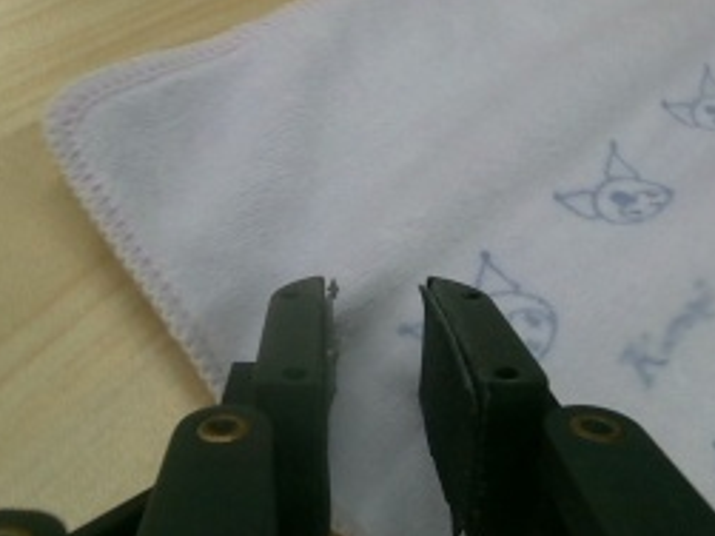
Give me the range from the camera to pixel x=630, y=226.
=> Close to 16.5 cm.
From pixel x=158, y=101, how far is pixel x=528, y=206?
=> It's about 9.1 cm.
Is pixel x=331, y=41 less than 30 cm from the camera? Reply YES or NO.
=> YES.
